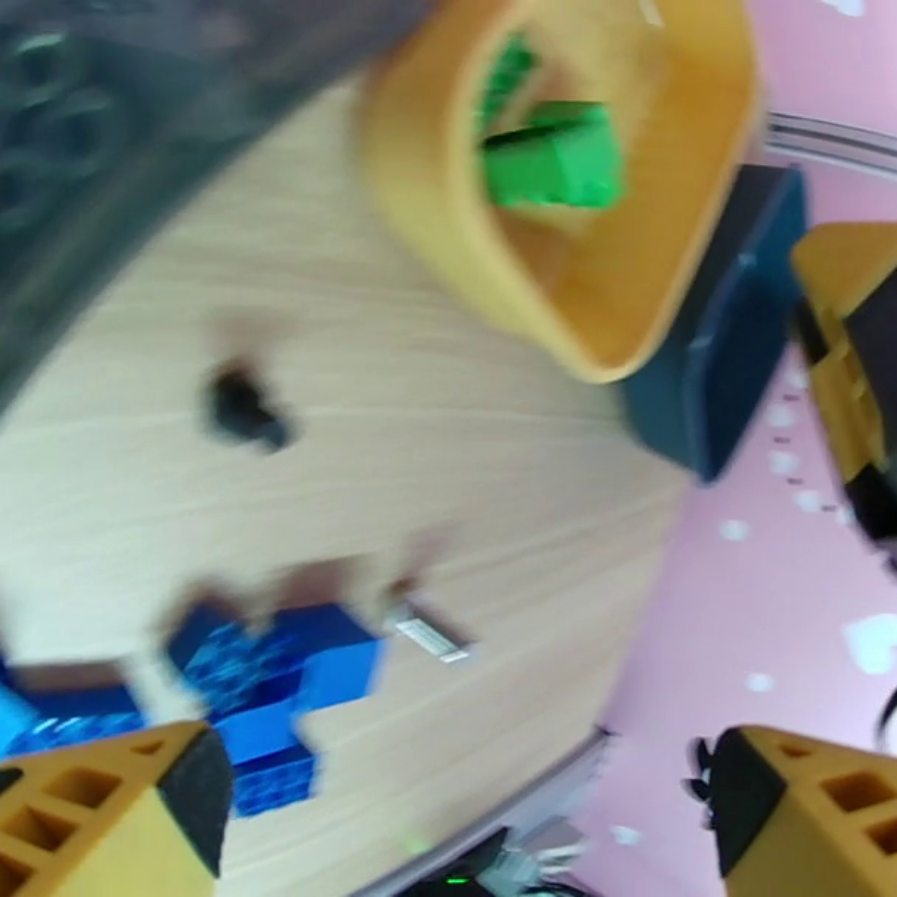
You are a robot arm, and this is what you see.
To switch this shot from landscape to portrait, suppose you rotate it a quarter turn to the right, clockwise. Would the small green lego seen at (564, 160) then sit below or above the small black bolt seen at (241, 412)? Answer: below
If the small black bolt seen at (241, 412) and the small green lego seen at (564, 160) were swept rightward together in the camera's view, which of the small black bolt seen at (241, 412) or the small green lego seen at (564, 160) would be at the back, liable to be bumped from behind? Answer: the small black bolt
